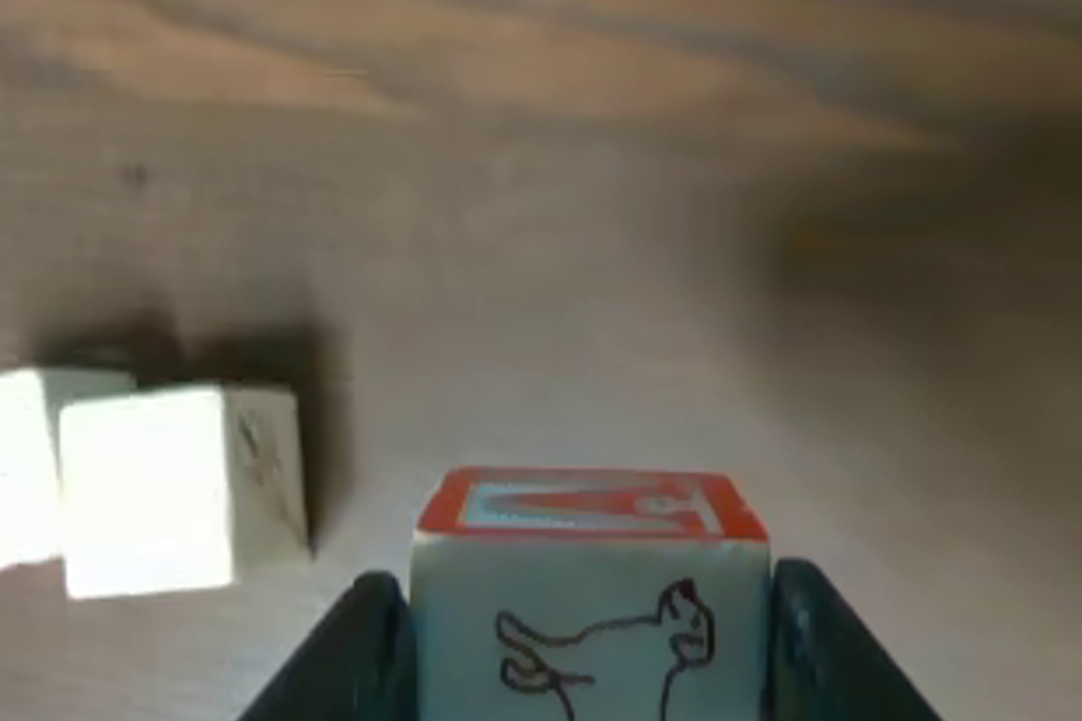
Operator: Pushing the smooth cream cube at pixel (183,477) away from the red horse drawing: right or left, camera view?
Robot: left
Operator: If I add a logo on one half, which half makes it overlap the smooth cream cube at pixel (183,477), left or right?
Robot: left
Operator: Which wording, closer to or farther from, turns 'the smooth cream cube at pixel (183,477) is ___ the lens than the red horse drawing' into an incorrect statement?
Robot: closer to
